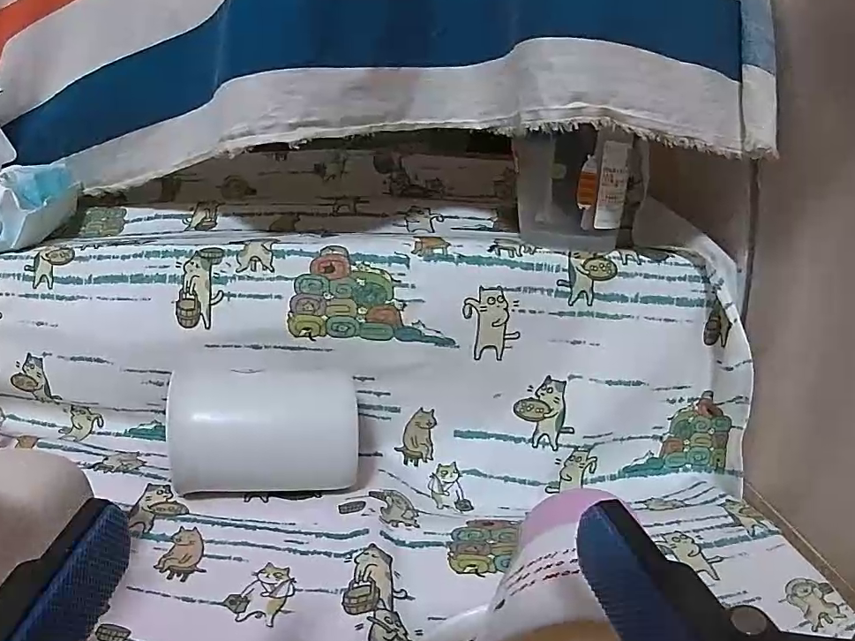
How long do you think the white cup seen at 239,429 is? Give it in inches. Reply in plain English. The estimated length of the white cup seen at 239,429 is 4.3 in.
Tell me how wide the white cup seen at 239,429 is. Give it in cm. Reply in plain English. The breadth of the white cup seen at 239,429 is about 7.3 cm.
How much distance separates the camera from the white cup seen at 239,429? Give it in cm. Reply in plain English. In camera coordinates, the white cup seen at 239,429 has a depth of 30.1 cm.
